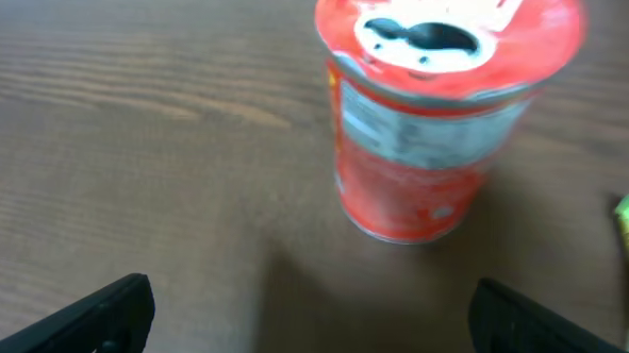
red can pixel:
(418, 140)
